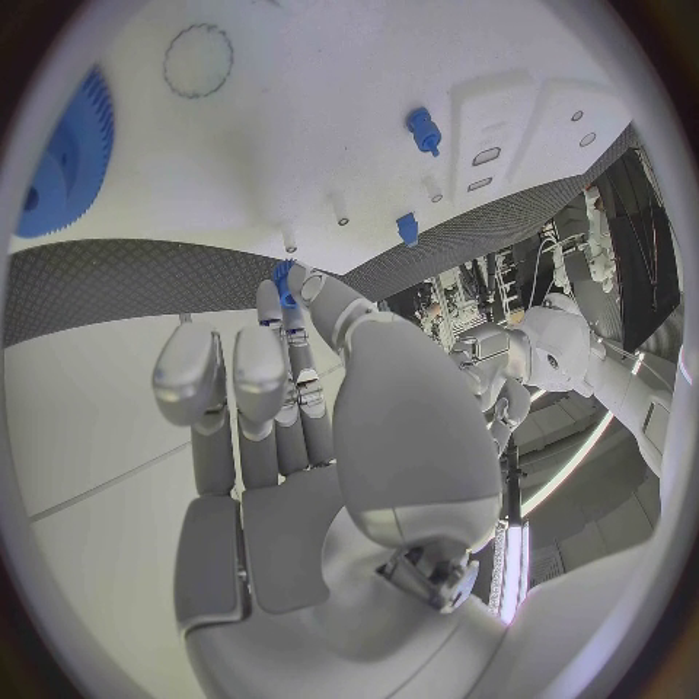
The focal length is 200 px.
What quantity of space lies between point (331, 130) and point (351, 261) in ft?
0.613

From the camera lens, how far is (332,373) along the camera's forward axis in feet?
4.251

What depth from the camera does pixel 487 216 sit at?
0.706 ft

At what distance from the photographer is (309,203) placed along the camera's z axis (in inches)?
4.77

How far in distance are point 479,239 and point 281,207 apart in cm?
38.4

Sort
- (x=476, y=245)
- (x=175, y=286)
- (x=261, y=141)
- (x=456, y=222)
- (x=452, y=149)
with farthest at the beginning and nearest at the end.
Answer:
(x=476, y=245)
(x=456, y=222)
(x=175, y=286)
(x=452, y=149)
(x=261, y=141)

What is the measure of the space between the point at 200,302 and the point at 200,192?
0.516 ft

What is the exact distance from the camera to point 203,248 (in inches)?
4.61

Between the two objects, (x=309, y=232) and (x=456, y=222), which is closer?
(x=309, y=232)

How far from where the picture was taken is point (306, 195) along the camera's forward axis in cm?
11.3

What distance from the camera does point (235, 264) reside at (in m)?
0.159

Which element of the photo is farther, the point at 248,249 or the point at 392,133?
the point at 248,249

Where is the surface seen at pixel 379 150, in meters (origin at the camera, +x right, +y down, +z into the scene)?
(0.022, -0.095, 0.092)

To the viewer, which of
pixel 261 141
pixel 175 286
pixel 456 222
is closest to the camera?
pixel 261 141

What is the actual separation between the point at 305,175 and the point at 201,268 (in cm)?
11.2

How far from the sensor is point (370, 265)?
0.303m

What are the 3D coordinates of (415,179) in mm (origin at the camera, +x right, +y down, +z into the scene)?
(57, -106, 125)

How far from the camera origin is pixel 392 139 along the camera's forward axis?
0.085 metres

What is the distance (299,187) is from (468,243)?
1.204 feet

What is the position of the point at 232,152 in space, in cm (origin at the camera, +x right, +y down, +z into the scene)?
(-5.0, -7.3, 6.4)

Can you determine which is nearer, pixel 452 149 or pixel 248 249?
pixel 452 149

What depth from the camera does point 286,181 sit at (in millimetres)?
95

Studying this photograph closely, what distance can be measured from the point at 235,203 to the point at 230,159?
29 millimetres
